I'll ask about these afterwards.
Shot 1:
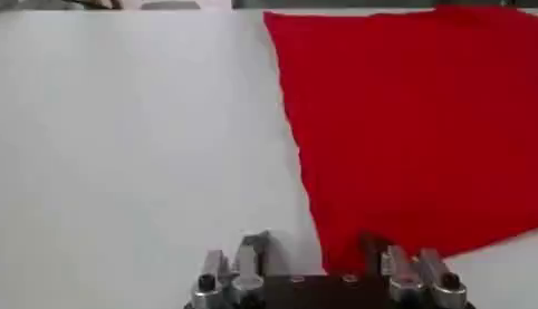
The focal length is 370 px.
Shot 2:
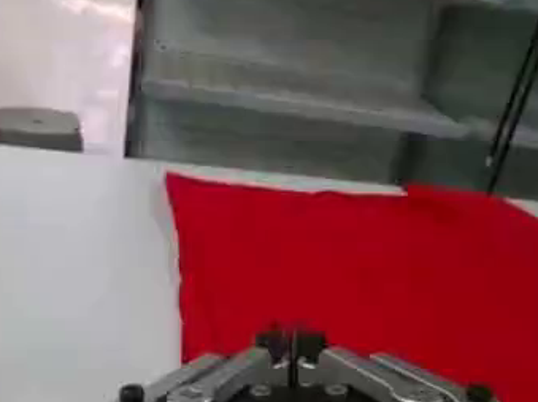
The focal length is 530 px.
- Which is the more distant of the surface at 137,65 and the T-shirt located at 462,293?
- the surface at 137,65
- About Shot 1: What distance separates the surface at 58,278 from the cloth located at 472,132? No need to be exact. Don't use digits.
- three hundred forty millimetres
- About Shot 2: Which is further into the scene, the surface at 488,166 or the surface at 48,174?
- the surface at 488,166
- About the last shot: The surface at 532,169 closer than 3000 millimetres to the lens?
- yes
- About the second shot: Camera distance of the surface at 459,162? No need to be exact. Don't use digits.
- one thousand eight hundred forty-nine millimetres
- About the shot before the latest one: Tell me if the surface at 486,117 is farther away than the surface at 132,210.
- yes
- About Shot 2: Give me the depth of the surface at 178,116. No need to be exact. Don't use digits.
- one thousand six hundred fifty-one millimetres
